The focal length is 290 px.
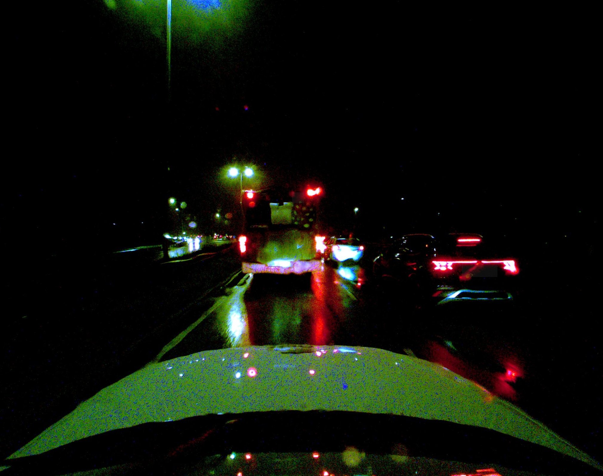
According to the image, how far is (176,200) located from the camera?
222 ft

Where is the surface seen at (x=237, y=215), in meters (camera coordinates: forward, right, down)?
(8.72, -1.96, -0.69)

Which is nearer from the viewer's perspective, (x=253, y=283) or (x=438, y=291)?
(x=438, y=291)

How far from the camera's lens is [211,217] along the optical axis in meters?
65.2

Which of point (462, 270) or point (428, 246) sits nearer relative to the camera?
point (462, 270)

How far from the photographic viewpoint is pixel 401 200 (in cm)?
4275

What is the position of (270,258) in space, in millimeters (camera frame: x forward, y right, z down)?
(8832, -944, 610)

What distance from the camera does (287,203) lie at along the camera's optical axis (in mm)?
8866

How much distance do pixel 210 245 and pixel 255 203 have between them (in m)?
10.9

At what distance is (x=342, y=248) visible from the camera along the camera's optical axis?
15.5m

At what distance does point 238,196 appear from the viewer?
29.1 feet

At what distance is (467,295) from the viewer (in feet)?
16.9

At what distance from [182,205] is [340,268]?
205ft

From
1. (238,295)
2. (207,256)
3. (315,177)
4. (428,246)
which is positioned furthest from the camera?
(315,177)

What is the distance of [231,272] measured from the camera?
11632 mm

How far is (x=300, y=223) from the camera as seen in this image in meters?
8.90

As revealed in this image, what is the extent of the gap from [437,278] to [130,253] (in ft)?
103

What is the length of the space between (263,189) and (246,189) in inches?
21.2

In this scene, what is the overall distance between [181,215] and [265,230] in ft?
198

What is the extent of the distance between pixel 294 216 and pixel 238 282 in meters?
2.95

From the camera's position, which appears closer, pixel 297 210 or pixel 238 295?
pixel 238 295

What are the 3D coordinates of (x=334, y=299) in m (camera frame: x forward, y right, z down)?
(7.00, 0.78, 1.46)

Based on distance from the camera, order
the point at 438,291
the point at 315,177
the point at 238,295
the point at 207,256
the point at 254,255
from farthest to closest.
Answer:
the point at 315,177 > the point at 207,256 > the point at 254,255 > the point at 238,295 > the point at 438,291
